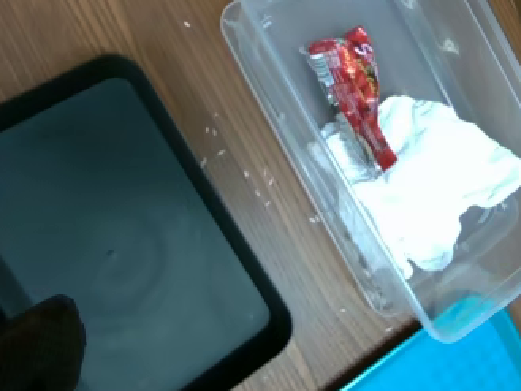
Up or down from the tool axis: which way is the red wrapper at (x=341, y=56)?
Down.
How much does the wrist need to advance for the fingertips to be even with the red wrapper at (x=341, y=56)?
15.2 inches.
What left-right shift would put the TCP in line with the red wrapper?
Right: 0.3 inches.
